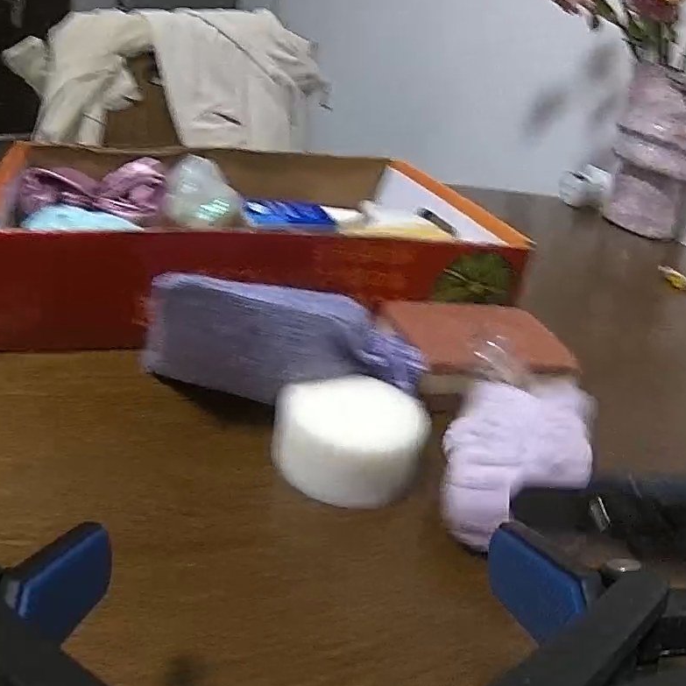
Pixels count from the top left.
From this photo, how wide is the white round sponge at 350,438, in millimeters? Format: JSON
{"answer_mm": 62}
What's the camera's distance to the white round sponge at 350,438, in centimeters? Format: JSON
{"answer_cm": 25.3}
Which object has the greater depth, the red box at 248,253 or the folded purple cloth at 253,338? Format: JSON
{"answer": "red box"}
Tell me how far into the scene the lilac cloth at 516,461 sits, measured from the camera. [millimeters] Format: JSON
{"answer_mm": 226}
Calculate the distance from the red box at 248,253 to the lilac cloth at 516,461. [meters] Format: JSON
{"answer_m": 0.177}
